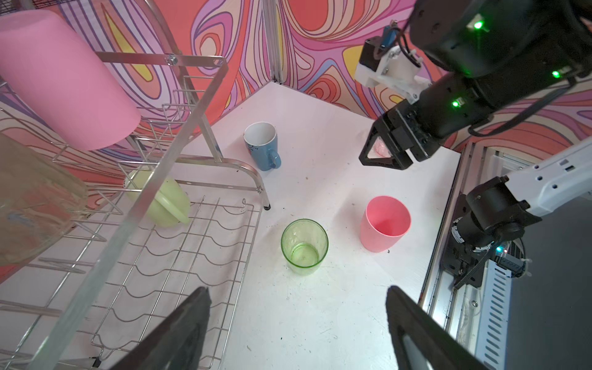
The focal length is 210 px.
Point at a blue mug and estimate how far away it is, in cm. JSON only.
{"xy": [260, 135], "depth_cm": 55.0}
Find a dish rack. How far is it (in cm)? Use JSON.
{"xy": [157, 266], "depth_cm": 43.4}
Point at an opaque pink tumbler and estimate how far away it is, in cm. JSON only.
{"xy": [52, 68], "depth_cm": 17.9}
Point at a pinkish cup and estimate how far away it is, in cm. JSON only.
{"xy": [385, 225], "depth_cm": 44.2}
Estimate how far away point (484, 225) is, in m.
0.350
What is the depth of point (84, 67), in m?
0.196
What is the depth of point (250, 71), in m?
0.785
